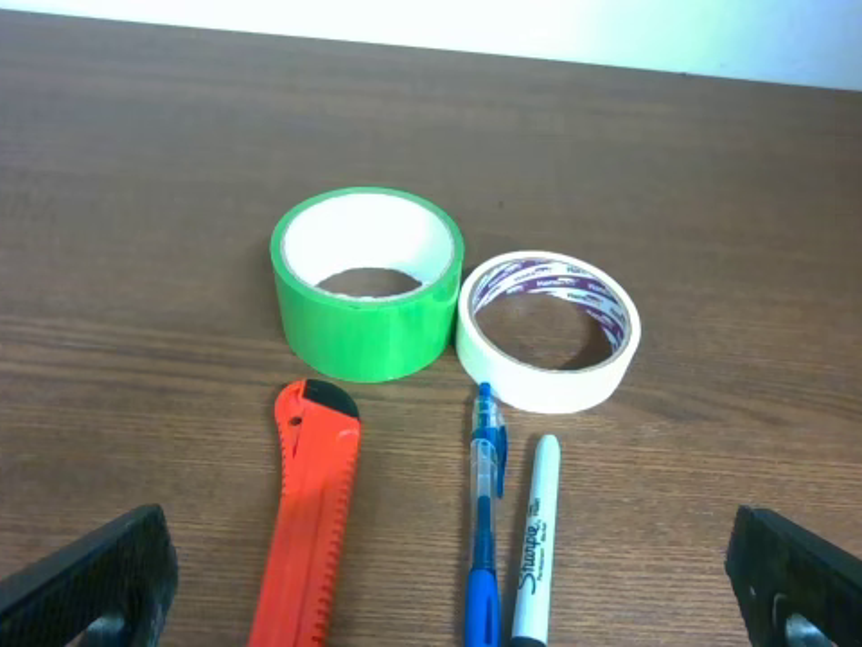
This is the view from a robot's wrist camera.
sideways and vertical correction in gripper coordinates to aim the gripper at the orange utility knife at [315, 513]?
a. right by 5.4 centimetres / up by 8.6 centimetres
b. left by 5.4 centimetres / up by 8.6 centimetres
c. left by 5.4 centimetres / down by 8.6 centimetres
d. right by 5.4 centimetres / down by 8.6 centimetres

c

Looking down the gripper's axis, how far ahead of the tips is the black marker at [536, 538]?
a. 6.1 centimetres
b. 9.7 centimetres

b

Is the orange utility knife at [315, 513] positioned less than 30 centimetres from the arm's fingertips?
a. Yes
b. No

a

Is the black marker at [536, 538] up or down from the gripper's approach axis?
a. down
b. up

a

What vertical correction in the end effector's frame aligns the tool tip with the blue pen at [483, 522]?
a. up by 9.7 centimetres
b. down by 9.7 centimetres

b

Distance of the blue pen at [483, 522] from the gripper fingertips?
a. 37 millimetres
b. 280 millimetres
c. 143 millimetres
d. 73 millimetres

c

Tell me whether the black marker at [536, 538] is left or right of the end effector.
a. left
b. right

b

